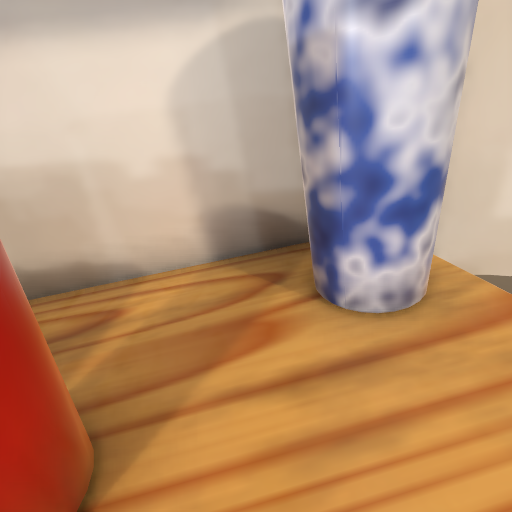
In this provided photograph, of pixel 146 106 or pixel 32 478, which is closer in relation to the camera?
pixel 32 478

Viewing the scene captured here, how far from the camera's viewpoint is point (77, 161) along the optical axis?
0.754 ft

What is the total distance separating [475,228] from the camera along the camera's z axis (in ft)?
1.080

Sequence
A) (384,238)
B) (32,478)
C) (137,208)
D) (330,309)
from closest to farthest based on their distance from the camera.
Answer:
(32,478) → (384,238) → (330,309) → (137,208)

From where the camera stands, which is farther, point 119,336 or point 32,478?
point 119,336

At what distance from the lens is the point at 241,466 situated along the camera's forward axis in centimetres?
10.7

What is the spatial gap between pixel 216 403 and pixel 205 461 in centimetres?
2.5

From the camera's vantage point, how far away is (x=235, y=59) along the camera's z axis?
222mm

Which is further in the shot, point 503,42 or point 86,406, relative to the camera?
point 503,42

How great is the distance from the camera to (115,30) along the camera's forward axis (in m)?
0.203

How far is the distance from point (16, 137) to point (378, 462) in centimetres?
30.4

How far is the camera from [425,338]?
0.496 feet

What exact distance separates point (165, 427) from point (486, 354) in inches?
6.10

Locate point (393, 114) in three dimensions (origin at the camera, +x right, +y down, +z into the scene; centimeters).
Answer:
(6.0, -6.2, 12.4)

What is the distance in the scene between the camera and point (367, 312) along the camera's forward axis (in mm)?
176

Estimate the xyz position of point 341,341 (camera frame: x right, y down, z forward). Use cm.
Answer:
(4.8, 4.8, 15.8)

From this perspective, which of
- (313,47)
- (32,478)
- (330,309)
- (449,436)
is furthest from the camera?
(330,309)

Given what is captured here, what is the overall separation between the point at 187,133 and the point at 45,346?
0.637 ft

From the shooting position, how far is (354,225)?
0.501 feet

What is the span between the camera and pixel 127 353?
175 millimetres

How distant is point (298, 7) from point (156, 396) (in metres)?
0.196

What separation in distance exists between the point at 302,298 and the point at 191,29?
0.705 ft

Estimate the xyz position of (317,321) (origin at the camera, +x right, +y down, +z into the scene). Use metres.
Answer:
(0.038, 0.041, 0.176)
